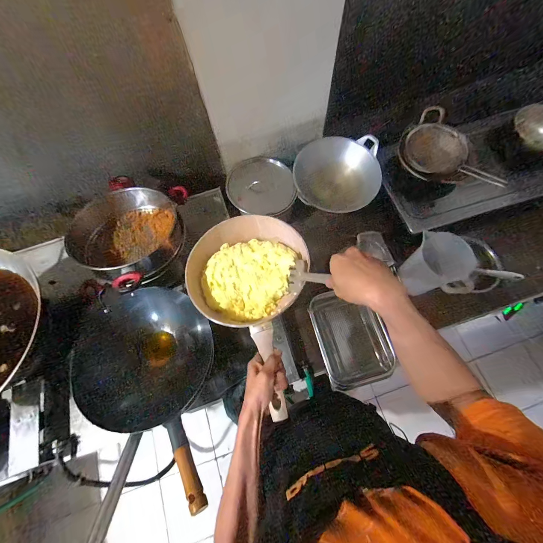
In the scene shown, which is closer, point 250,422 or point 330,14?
point 250,422

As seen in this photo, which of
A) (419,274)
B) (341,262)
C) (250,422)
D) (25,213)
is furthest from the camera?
(25,213)

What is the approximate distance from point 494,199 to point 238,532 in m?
1.100

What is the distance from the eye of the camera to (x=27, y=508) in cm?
105.6

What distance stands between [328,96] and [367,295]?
0.782 meters

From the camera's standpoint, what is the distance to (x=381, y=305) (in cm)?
34.2

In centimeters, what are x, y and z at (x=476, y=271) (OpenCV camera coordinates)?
(60.1, 0.4, 73.2)

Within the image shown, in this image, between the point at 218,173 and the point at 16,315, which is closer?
the point at 16,315

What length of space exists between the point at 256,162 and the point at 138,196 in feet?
1.406

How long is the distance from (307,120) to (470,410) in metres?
0.944

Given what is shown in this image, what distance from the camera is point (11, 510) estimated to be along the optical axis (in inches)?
41.43

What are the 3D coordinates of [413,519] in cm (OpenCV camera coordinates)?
(11.2, 19.6, 19.0)

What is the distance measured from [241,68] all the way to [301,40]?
0.585 ft

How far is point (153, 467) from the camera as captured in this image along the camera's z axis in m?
1.298

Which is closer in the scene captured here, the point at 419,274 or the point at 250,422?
the point at 250,422

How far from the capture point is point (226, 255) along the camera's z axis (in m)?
0.685

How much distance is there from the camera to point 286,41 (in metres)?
0.719

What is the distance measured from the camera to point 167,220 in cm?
92.7

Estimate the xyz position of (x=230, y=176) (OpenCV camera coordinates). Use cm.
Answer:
(-13.9, -32.0, 88.4)

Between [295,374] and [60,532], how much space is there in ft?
4.701

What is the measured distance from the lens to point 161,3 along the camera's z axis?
79.3cm

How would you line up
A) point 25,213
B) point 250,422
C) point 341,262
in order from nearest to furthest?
point 341,262 → point 250,422 → point 25,213

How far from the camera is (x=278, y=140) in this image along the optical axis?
971 mm
